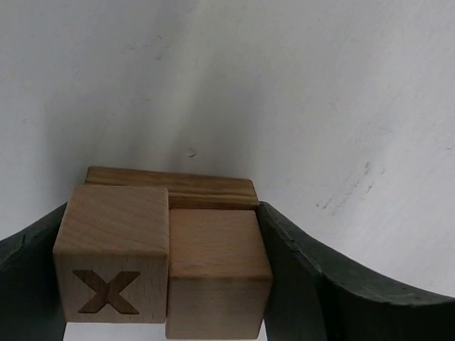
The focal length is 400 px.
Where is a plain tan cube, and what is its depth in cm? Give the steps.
Location: (220, 273)
Edges: (218, 338), (221, 211)
Size in pixels = sqrt((221 - 218)**2 + (338 - 211)**2) = 127 px
True size ~ 3.8 cm
Depth = focal length * true size / size in pixels = 400 * 3.8 / 127 = 12.0 cm
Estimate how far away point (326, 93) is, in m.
0.131
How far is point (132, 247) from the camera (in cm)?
10.5
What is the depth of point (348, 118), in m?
0.136
